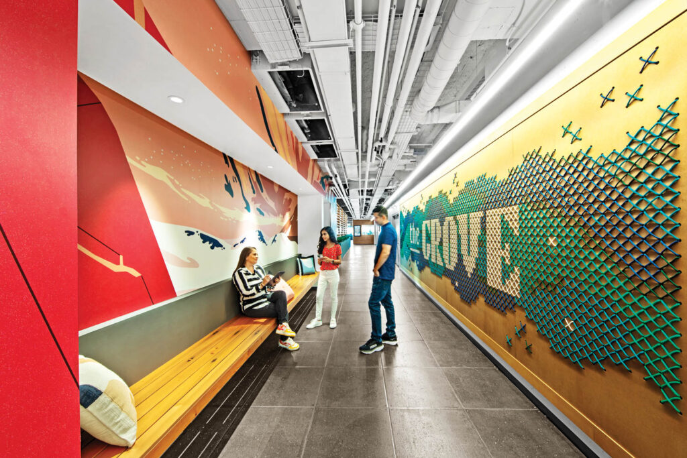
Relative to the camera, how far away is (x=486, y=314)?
2.87 m

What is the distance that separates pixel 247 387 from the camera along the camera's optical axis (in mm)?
2260

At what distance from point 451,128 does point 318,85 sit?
2008mm

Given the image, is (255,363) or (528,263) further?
(255,363)

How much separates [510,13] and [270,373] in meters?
3.82

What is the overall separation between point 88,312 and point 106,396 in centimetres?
62

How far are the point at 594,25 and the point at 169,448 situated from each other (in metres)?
4.01

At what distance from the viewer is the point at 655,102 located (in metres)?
1.29

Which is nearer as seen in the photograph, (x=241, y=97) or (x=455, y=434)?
(x=455, y=434)

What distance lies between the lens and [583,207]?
1.64 meters

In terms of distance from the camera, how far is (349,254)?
14.5 m

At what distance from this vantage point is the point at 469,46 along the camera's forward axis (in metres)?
2.89

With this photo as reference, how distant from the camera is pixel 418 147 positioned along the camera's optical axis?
6.21 metres

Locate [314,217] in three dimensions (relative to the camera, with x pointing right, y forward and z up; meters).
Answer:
(-0.82, 7.01, 0.33)

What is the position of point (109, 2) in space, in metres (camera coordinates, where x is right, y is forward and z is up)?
(-1.12, 1.17, 1.08)

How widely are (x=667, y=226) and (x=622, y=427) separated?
1176mm

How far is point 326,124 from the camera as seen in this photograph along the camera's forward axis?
4.20 metres

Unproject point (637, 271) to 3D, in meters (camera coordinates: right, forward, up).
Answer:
(1.63, 1.35, -0.23)

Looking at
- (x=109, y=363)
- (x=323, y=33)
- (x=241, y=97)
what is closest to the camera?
(x=109, y=363)

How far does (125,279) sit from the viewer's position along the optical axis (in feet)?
6.18

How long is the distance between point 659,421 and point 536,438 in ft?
2.27

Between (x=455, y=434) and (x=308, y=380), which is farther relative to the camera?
(x=308, y=380)

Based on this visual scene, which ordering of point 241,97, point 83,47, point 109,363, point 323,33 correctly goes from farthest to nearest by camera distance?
point 241,97 → point 323,33 → point 109,363 → point 83,47
